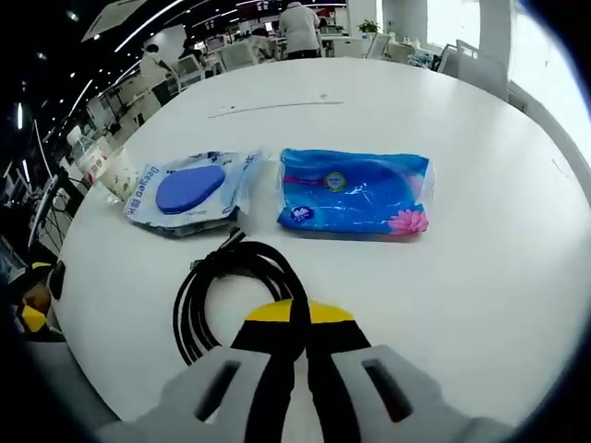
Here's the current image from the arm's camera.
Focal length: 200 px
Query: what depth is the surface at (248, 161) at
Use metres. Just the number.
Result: 0.215
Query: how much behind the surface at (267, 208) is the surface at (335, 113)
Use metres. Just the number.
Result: 0.096
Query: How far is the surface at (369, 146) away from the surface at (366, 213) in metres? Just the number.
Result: 0.116
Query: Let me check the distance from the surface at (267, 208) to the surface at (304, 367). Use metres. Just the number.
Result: 0.142
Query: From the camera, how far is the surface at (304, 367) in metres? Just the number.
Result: 0.103
